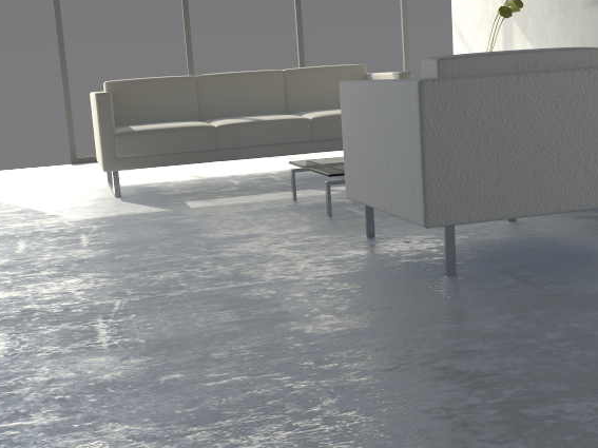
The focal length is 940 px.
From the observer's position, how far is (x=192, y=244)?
368 centimetres

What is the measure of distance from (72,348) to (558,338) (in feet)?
3.87

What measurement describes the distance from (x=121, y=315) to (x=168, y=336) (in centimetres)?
30

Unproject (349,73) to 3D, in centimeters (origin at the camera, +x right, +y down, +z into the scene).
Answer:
(33, -99, 616)

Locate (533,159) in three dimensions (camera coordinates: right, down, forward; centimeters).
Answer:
(71, -20, 284)

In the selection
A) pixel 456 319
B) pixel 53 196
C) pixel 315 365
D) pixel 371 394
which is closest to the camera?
pixel 371 394

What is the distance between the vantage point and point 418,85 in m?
2.72

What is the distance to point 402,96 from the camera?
9.35 ft

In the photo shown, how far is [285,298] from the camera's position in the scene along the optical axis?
2690 millimetres

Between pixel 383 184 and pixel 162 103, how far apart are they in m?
3.07

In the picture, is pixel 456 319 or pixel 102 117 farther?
pixel 102 117

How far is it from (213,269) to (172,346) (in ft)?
2.93

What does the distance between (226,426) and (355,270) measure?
1318mm

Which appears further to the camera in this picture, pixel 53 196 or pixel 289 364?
pixel 53 196

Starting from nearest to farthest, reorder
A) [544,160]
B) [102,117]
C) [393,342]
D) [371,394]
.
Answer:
[371,394], [393,342], [544,160], [102,117]

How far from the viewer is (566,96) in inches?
112

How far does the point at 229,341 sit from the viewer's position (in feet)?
7.56

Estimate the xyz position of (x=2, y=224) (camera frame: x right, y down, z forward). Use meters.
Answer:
(-1.45, 0.00, 4.59)

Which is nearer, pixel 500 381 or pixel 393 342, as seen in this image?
pixel 500 381

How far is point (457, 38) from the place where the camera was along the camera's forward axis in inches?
284

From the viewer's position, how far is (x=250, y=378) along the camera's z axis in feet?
6.58

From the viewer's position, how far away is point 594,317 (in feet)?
7.50

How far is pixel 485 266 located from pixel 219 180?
10.2 ft
